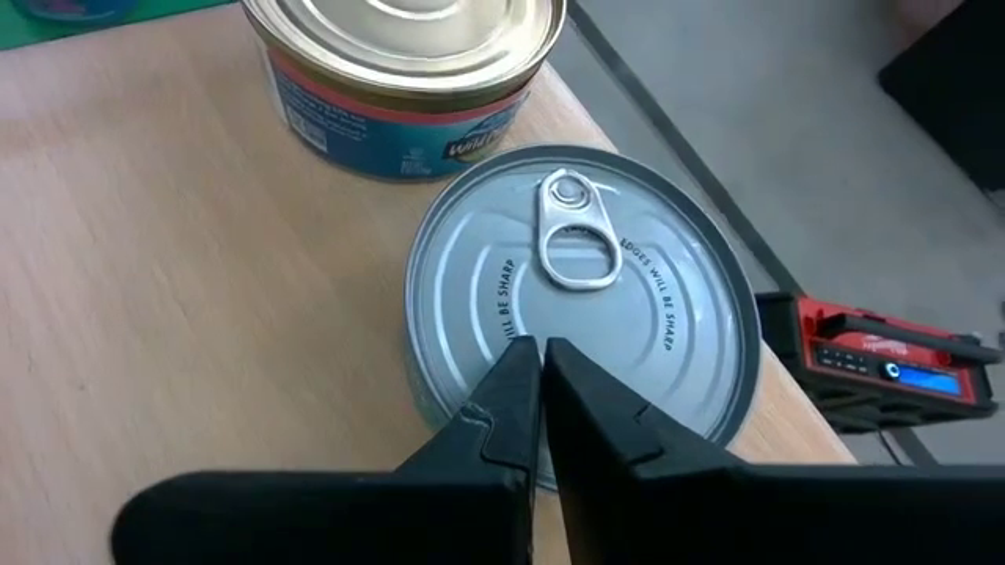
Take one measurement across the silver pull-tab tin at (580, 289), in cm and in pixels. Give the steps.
True size ≈ 8.8 cm
Edge pixels: (405, 277), (752, 302)
Apparent size = √((752 - 405)² + (302 - 277)²) = 348 px
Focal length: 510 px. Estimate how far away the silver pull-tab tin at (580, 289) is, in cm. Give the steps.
Distance = focal length · true size / apparent size = 510 · 8.8 / 348 = 12.9 cm
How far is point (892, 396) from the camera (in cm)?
92.4
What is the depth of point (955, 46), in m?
1.705
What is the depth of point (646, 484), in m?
0.054
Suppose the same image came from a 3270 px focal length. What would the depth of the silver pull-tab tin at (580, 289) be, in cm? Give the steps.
Distance = focal length · true size / apparent size = 3270 · 8.8 / 348 = 82.7 cm
